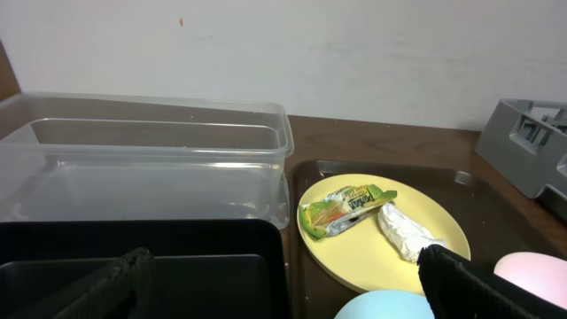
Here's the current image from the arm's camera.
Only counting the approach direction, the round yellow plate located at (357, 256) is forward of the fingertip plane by 155 millimetres.
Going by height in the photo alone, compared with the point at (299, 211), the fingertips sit lower.
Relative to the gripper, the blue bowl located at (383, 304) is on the right.
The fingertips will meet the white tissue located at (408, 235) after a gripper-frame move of 129 millimetres to the right, 130 millimetres down and 164 millimetres forward.
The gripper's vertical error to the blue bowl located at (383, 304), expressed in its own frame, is 121 millimetres down.
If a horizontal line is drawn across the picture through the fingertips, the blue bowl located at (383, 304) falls below it.
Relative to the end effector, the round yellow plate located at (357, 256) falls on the right.
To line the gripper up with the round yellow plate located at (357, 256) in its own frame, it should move 75 millimetres to the right and 151 millimetres down.
